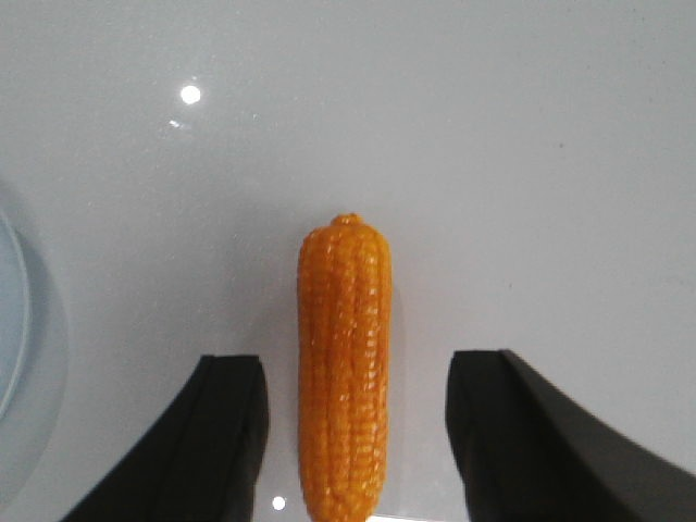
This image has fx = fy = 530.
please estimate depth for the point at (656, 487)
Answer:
I'd say 6.9 cm.
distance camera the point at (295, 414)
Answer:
Around 26.0 cm.
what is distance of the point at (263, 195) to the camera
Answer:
It's 28.4 cm away.
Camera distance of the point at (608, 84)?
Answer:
Approximately 31.0 cm.
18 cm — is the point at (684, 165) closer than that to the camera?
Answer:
nope
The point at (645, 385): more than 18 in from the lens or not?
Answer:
nope
